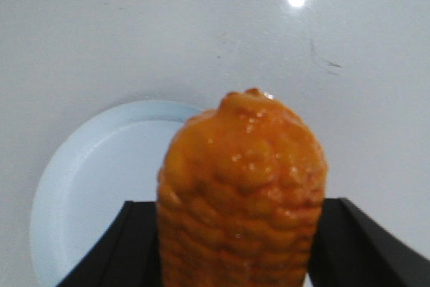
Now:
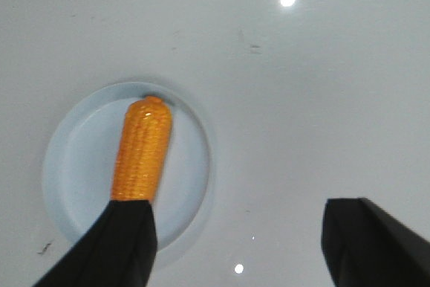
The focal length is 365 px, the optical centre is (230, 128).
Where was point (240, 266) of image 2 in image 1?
out of view
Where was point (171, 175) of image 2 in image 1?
hidden
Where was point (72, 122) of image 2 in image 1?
[72, 144]
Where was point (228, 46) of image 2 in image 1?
[298, 58]
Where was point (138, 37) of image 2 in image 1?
[173, 34]
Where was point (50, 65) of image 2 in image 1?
[47, 61]
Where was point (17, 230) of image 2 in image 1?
out of view
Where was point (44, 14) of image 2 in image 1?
out of view
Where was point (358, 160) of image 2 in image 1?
out of view
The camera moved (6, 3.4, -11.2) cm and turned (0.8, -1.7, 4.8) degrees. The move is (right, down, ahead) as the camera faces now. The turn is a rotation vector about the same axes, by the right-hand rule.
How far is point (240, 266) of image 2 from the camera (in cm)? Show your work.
Match in image 1: out of view, so can't triangulate
Depth: about 36.3 cm
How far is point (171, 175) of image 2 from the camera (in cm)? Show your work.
Match in image 1: hidden, so can't triangulate
Depth: about 38.4 cm
